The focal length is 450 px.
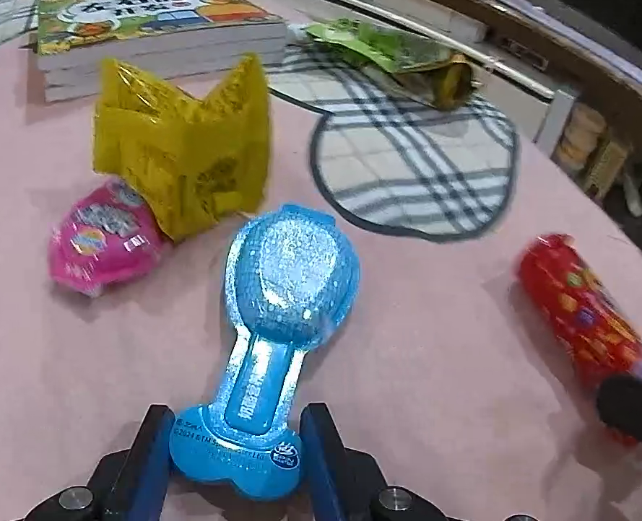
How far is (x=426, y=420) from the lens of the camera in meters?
0.132

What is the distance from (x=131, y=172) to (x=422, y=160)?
147mm

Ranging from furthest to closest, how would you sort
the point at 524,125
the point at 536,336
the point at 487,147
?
the point at 524,125 → the point at 487,147 → the point at 536,336

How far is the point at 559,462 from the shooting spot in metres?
0.130

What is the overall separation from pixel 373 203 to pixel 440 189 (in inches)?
1.66

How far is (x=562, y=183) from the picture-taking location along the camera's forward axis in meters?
0.248

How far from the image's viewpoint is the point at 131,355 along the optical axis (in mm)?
127

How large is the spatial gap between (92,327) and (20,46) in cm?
29.8

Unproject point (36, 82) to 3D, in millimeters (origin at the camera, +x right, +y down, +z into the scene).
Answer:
(-179, -124, 234)

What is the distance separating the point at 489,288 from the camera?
177mm

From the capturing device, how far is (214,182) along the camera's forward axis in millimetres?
153

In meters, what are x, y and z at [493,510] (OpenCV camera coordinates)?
(0.057, 0.074, 0.115)

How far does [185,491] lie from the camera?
103 millimetres

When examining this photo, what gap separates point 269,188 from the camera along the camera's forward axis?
192 mm

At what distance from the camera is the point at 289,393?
117 mm

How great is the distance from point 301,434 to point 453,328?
7.5 cm

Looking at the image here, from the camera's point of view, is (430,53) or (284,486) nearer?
(284,486)

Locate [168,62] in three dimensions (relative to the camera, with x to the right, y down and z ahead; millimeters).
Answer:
(-86, -122, 241)

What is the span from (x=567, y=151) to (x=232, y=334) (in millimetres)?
1120

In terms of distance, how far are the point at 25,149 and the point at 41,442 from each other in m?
0.158

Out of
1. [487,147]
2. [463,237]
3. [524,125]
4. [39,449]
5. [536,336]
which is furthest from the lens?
[524,125]

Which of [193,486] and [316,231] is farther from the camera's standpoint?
[316,231]

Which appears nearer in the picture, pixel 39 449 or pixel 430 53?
pixel 39 449
